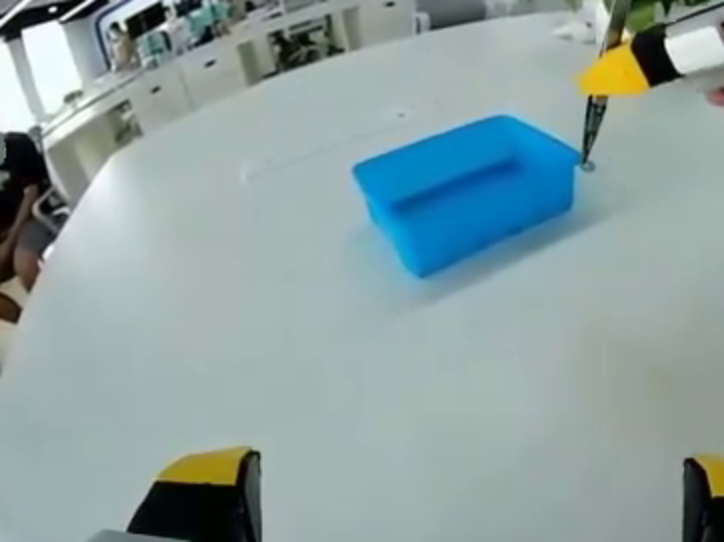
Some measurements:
**Question:** How far into the scene is the spot at [139, 85], counting from the camera?
**Answer:** About 2.163 meters

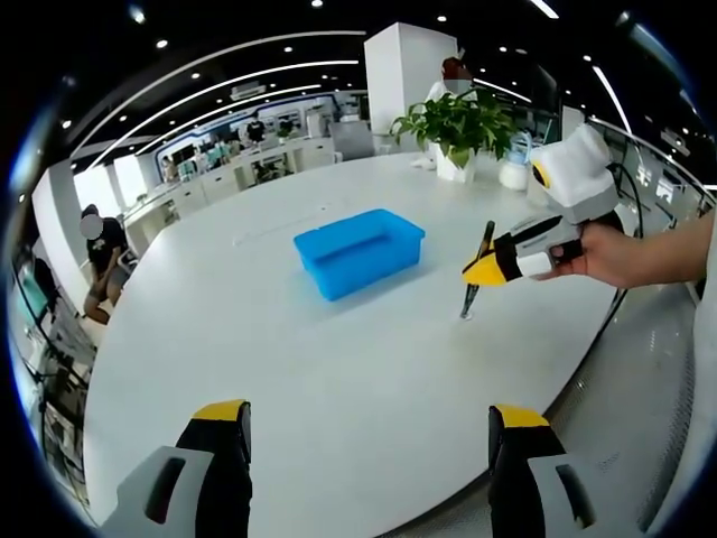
**Question:** How far into the scene is the spot at [424, 198], counting from the camera?
**Answer:** About 0.570 meters

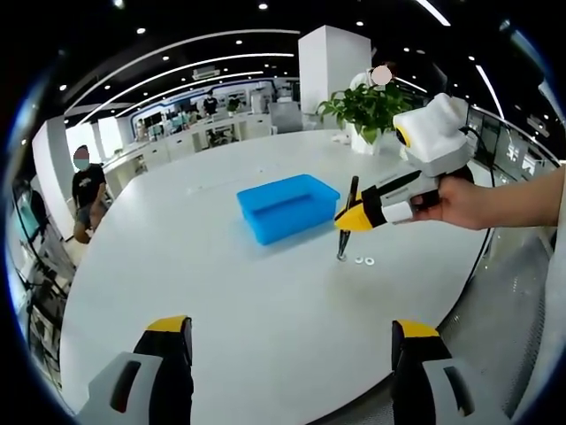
**Question:** How far into the scene is the spot at [326, 172], counting from the camera?
**Answer:** About 0.551 meters

